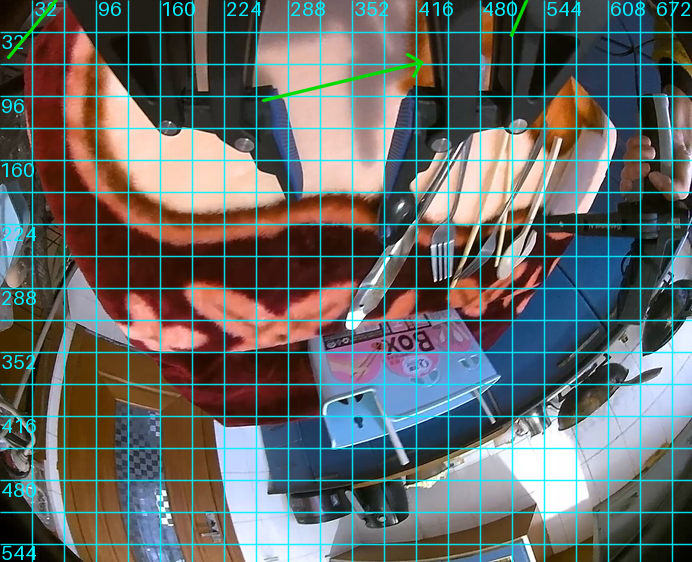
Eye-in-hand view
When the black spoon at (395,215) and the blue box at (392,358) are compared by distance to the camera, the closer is the black spoon.
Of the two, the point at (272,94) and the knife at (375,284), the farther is the knife at (375,284).
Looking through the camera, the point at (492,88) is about six centimetres away.
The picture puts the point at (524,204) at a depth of twenty-one centimetres.
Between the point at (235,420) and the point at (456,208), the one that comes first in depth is the point at (456,208).
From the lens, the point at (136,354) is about one hundred three centimetres away.
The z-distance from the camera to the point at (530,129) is fifteen centimetres.
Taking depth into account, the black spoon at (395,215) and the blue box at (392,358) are fifteen centimetres apart.
